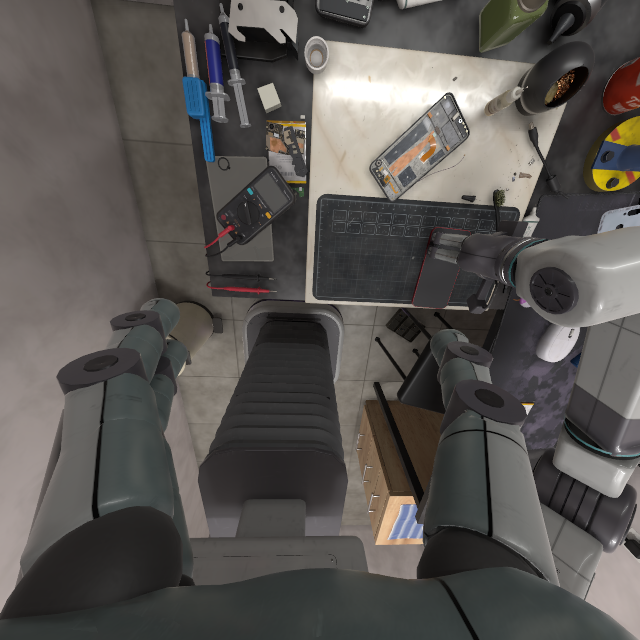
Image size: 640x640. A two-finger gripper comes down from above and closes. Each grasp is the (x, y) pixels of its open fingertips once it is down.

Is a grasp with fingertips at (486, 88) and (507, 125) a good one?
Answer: No

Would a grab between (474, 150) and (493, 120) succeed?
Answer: No

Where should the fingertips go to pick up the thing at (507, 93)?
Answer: [[498, 115], [516, 80]]

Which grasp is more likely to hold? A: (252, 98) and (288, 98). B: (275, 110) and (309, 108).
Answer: A

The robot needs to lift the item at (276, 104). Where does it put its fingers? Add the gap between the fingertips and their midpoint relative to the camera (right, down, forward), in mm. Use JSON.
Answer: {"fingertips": [[256, 104], [285, 90]], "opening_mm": 49, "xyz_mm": [-75, -338, 360]}

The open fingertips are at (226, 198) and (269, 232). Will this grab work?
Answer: Yes

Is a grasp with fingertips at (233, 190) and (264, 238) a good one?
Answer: Yes

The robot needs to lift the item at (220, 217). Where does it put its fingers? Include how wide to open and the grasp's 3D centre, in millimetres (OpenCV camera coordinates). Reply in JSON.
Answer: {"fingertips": [[233, 191], [267, 235]], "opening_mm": 88, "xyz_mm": [-121, -186, 415]}

